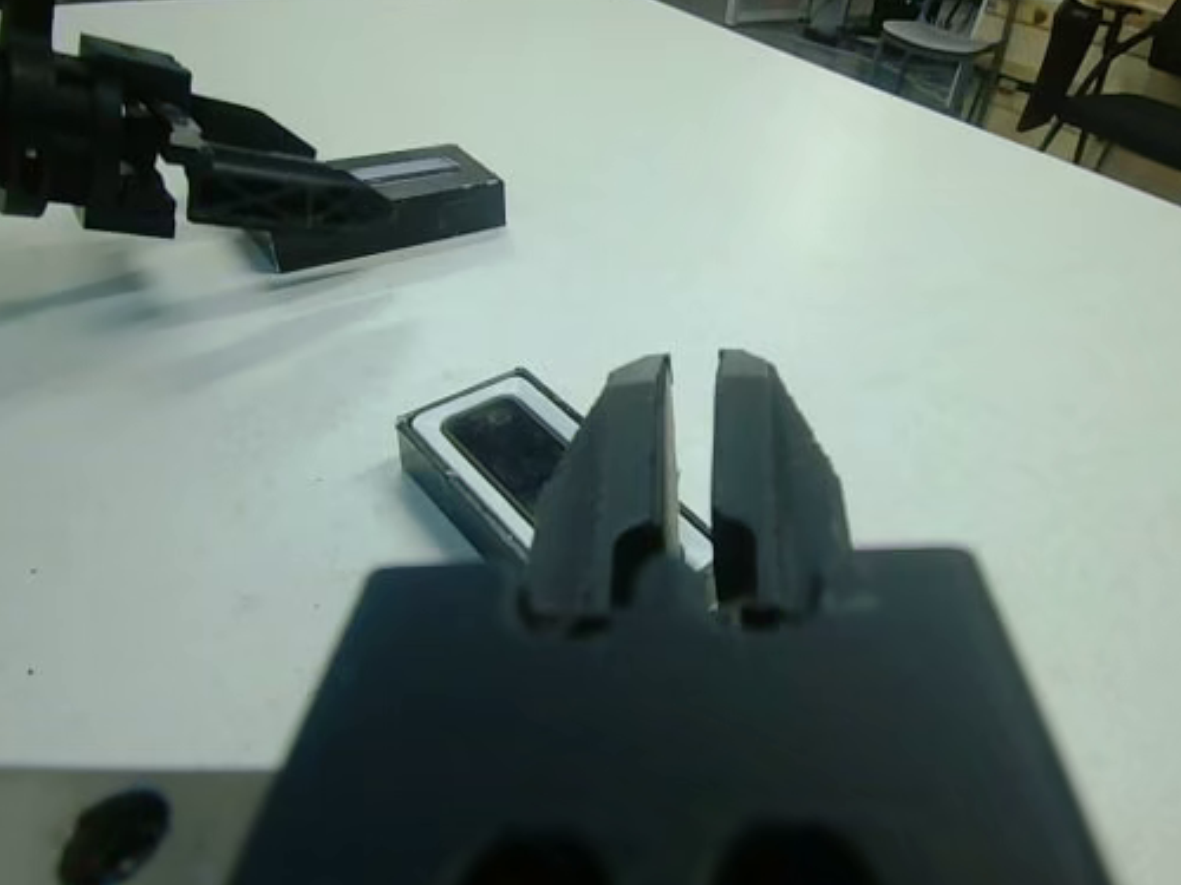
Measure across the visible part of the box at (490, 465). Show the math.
Physical size ~ 5.1 cm
Edges: (441, 511), (561, 401)
Size in pixels = sqrt((561 - 441)**2 + (511 - 401)**2) = 163 px
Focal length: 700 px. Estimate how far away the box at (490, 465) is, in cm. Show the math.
Depth = focal length * physical size / size in pixels = 700 * 5.1 / 163 = 21.9 cm
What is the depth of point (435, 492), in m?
0.215
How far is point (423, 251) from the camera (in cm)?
33.9
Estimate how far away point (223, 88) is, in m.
0.461
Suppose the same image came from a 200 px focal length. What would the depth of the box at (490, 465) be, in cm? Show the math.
Depth = focal length * physical size / size in pixels = 200 * 5.1 / 163 = 6.3 cm
